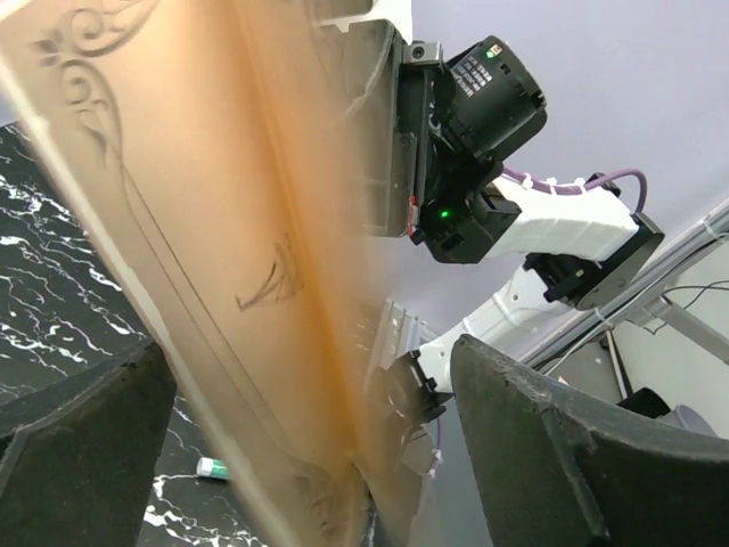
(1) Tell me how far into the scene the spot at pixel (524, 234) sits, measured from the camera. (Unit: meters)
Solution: About 0.418 m
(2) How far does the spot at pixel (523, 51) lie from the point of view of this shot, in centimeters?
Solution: About 71.4 cm
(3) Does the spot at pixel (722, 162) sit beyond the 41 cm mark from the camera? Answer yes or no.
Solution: Yes
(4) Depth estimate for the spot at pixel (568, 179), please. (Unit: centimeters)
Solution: About 80.6 cm
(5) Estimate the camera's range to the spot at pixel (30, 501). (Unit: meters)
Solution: About 0.068 m
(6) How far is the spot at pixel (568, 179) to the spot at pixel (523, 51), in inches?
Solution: About 8.4 in
